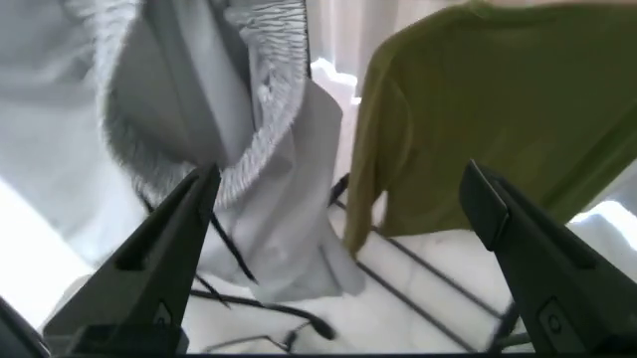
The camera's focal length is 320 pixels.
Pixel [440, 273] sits 111.1 centimeters from the camera.
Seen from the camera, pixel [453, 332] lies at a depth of 101.9 centimeters.
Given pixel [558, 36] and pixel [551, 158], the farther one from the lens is pixel [551, 158].
